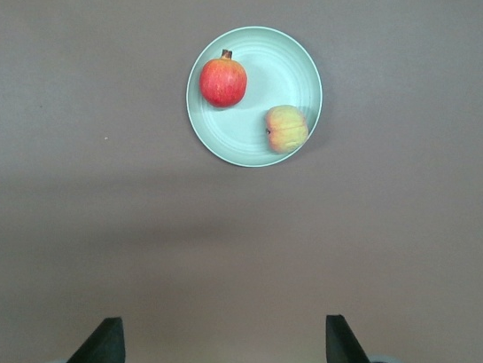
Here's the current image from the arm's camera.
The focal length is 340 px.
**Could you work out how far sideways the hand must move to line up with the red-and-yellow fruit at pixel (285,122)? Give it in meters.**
right by 0.073 meters

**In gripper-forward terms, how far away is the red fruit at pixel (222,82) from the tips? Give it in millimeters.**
353 millimeters

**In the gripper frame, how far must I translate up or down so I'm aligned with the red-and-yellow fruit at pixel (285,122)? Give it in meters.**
up by 0.132 meters

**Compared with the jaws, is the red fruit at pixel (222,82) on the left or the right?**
left

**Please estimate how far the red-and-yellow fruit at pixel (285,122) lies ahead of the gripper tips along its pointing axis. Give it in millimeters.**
386 millimeters

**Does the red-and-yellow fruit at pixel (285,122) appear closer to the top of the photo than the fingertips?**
yes

